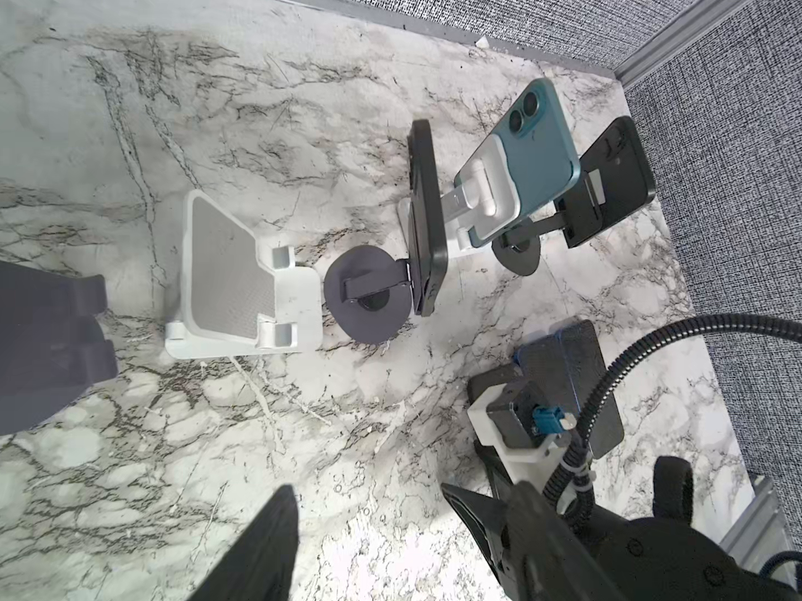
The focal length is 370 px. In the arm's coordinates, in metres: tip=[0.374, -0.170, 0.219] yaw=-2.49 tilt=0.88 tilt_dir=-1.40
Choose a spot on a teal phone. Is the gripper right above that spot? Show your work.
Teal phone: pixel (532, 130)
Where the gripper would land: (258, 445)
Gap right in the image ~ 0.135 m
Gap up in the image ~ 0.193 m
Image right, in the arm's axes = (cos(yaw), sin(yaw)) = (cos(-2.49), sin(-2.49)) = (-0.795, -0.606)
Image up, in the arm's axes = (-sin(yaw), cos(yaw)) = (0.606, -0.795)
Move = gap right * image right + gap up * image up = 0.135 * (-0.795, -0.606) + 0.193 * (0.606, -0.795) = (0.010, -0.235) m
New position = tip + move = (0.374, -0.170) + (0.010, -0.235) = (0.384, -0.405) m
Length of the move = sqrt(0.010**2 + (-0.235)**2) = 0.235 m
Lined up (within 0.02 m)? 0.235 >= 0.02, so no
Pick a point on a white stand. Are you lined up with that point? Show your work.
White stand: pixel (248, 310)
Where the gripper would land: (258, 445)
Gap right in the image ~ -0.025 m
Gap up in the image ~ 0.074 m
Image right, in the arm's axes = (cos(yaw), sin(yaw)) = (cos(-2.49), sin(-2.49)) = (-0.795, -0.606)
Image up, in the arm's axes = (-sin(yaw), cos(yaw)) = (0.606, -0.795)
Move = gap right * image right + gap up * image up = -0.025 * (-0.795, -0.606) + 0.074 * (0.606, -0.795) = (0.065, -0.044) m
New position = tip + move = (0.374, -0.170) + (0.065, -0.044) = (0.439, -0.214) m
Length of the move = sqrt(0.065**2 + (-0.044)**2) = 0.078 m
Lined up (within 0.02 m)? 0.078 >= 0.02, so no
